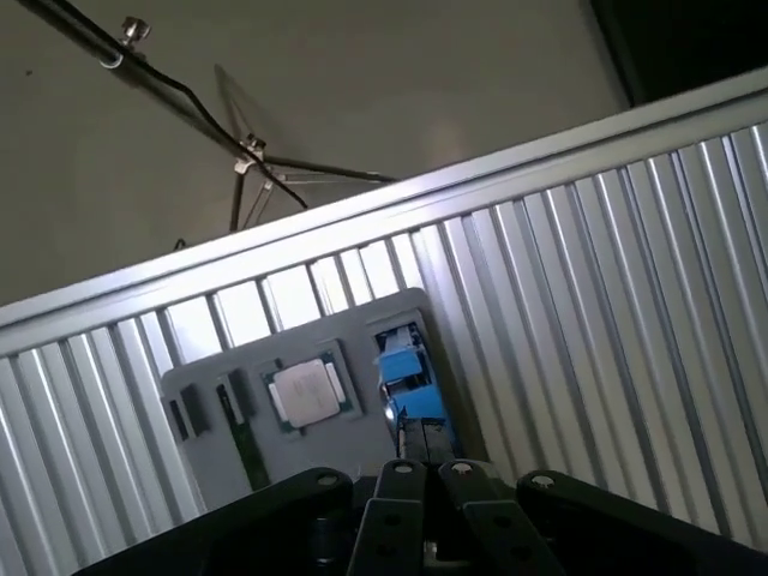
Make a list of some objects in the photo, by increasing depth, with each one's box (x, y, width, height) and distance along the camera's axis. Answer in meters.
- blue plastic part: [390, 385, 56, 33], 0.197 m
- blue plastic part: [379, 347, 43, 35], 0.217 m

